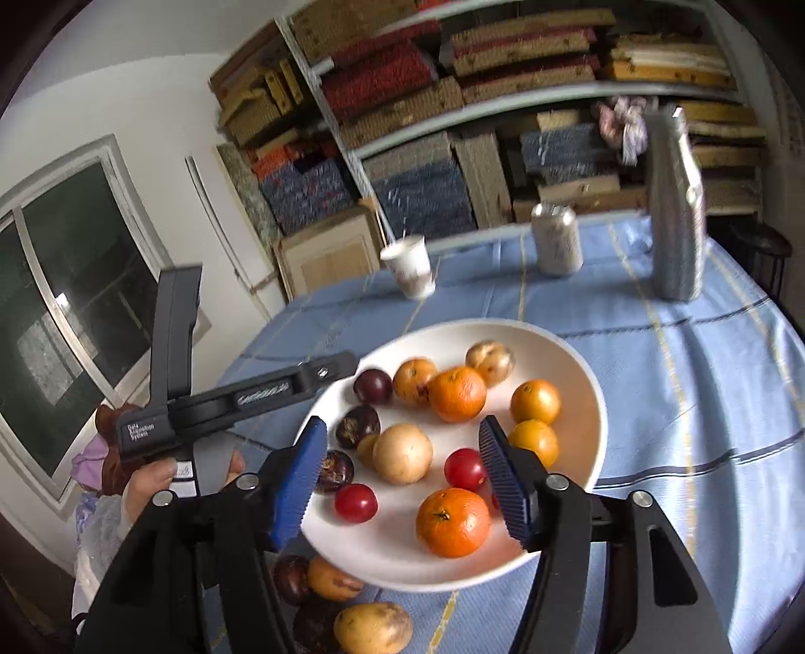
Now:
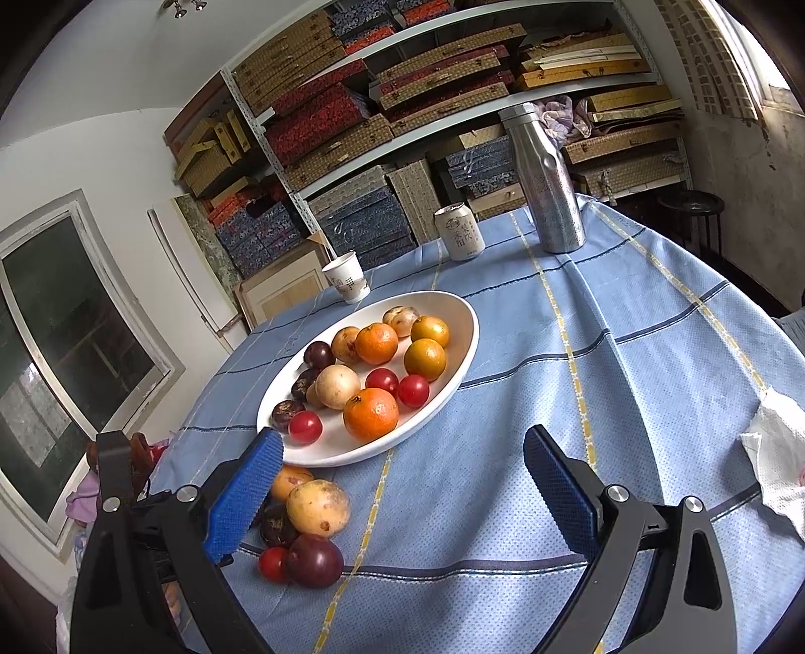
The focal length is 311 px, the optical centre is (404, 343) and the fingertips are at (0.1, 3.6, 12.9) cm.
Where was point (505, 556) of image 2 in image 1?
out of view
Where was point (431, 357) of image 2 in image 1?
[542, 449]
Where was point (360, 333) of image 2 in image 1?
[440, 379]
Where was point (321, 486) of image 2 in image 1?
[385, 619]
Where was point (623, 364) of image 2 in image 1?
[740, 502]
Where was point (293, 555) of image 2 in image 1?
out of view
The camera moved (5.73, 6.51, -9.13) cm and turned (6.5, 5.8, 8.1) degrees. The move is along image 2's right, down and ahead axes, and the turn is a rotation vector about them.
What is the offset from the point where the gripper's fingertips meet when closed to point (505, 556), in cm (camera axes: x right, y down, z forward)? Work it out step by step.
Match in image 1: out of view, so can't triangulate
Estimated depth ≈ 13.0 cm
Right of the camera ≈ 5.3 cm
Down from the camera ≈ 11.4 cm
From the fingertips = (right, down, depth) - fingertips = (5.3, 11.4, 13.0) - (0.1, 3.6, 12.9) = (5.2, 7.8, 0.1) cm
If I closed now, would that point be between the fingertips? no
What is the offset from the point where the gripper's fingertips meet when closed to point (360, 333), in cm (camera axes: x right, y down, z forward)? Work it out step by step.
Match in image 1: (440, 379)
Lens distortion: small
With the camera's turn undone = (440, 379) rotated by (-6.5, -5.8, -8.1) degrees = (416, 412)
Shift in y = 412 - 333 = 79 px
Pixels from centre = 412 - 343 = 69 px
Depth = (focal length * move down - pixels from centre * move ahead) / shift = (311 * 6.51 - 69 * (-9.13)) / 79 = (2024.61 - (-629.97)) / 79 = 2654.58 / 79 = 33.6 cm
Right of the camera = (x - centre x) * depth / focal length = (360 - 404) * 33.6 / 311 = -4.8 cm
Down from the camera = (y - centre y) * depth / focal length = (333 - 343) * 33.6 / 311 = -1.1 cm
From the fingertips = (right, down, depth) - fingertips = (-4.8, -1.1, 33.6) - (0.1, 3.6, 12.9) = (-4.9, -4.7, 20.7) cm
If I closed now, would that point be between the fingertips? no
